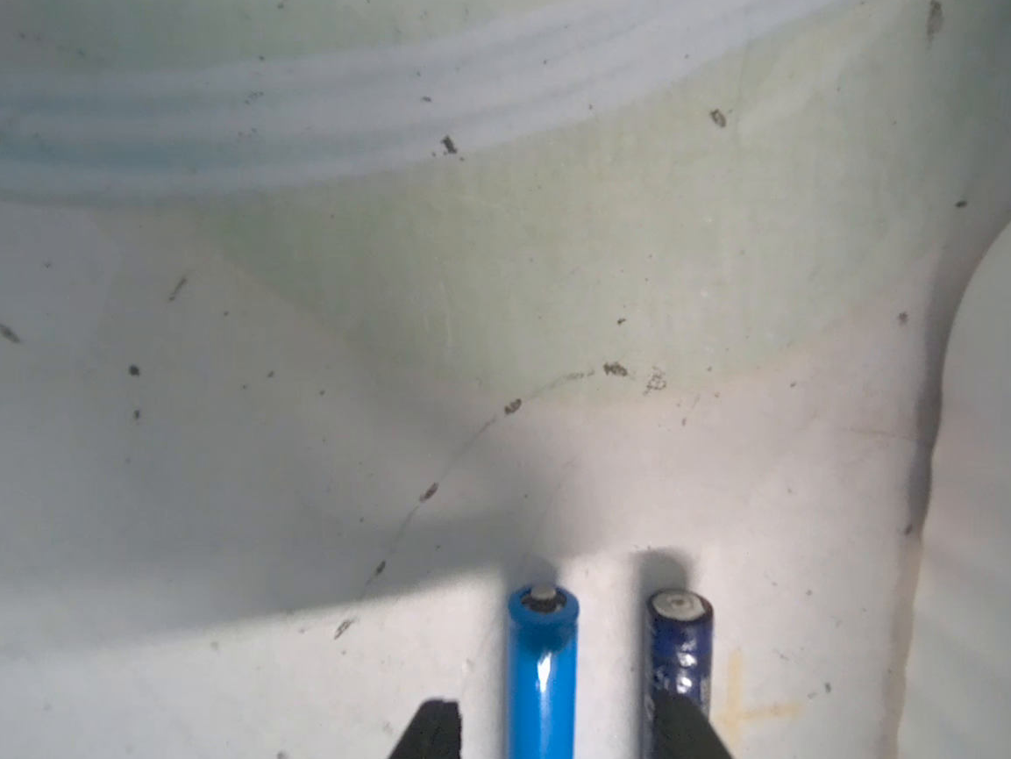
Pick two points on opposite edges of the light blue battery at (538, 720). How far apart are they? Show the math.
Real size ≈ 1.3 cm
Edge pixels: (507, 720), (573, 722)
Apparent size = √((573 − 507)² + (722 − 720)²) = 66 px
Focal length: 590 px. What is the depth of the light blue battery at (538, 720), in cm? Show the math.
Distance from the camera = focal length × real size ÷ apparent size = 590 × 1.3 ÷ 66 = 11.6 cm
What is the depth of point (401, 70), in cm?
10.0
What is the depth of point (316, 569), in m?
0.112
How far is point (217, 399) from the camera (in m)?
0.104
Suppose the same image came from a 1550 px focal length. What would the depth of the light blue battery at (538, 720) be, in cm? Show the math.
Distance from the camera = focal length × real size ÷ apparent size = 1550 × 1.3 ÷ 66 = 30.5 cm
